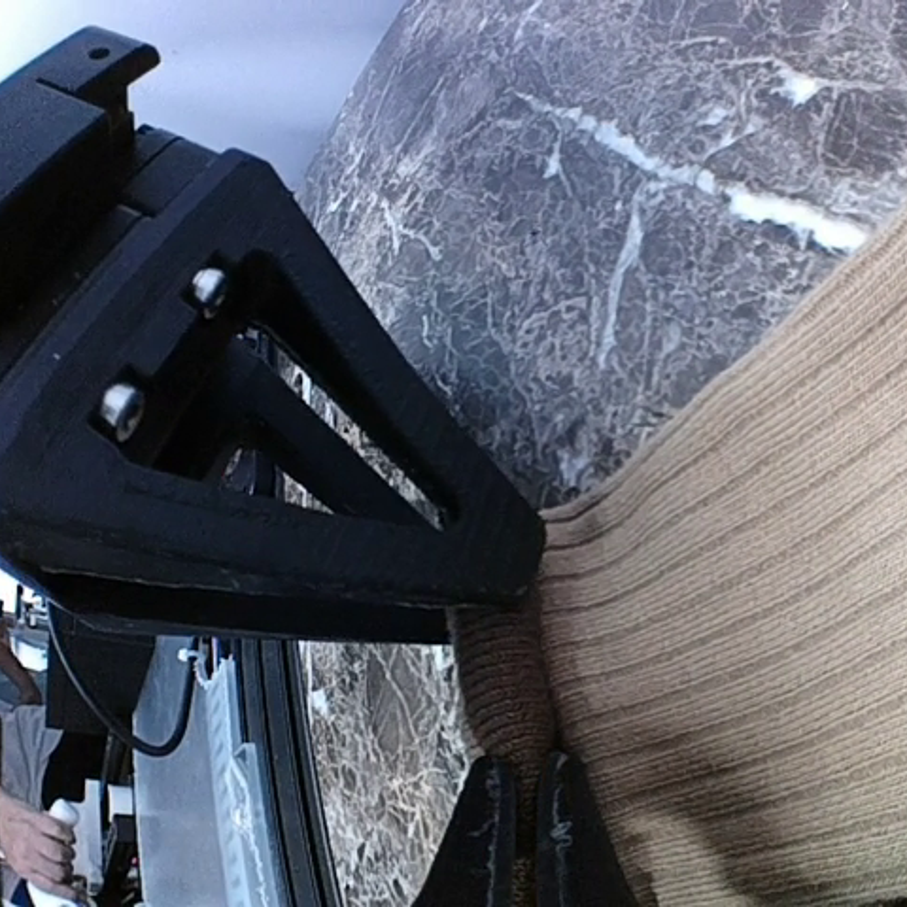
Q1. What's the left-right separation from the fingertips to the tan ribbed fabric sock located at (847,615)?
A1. right by 39 mm

